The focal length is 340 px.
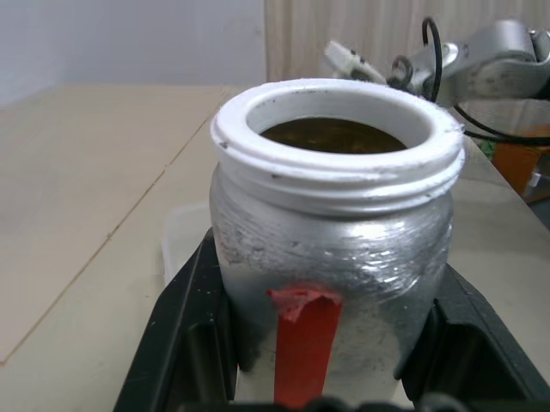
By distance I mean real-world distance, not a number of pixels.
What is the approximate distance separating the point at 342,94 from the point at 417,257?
34 mm

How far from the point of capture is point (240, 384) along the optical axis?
0.247ft

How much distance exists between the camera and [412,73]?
1.094 ft

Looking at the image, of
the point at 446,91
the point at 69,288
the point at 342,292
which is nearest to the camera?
the point at 342,292

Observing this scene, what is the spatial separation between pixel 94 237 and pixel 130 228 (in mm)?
29

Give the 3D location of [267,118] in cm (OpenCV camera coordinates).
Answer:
(-0.1, -1.7, 6.6)

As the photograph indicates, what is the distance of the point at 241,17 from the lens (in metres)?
0.85

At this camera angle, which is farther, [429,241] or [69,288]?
[69,288]

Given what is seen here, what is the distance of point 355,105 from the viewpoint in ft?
0.22

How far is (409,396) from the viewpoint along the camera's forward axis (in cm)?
6.8

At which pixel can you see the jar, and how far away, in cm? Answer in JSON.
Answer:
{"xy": [334, 258], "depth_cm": 5.3}

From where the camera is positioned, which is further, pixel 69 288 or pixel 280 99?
pixel 69 288

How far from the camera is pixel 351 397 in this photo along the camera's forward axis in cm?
6.8

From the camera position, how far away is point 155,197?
335mm

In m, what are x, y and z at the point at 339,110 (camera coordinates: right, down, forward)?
(0.013, -0.020, 0.069)

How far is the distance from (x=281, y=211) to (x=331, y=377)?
0.04 meters

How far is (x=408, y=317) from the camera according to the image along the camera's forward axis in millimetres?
60

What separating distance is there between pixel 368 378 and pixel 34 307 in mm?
246
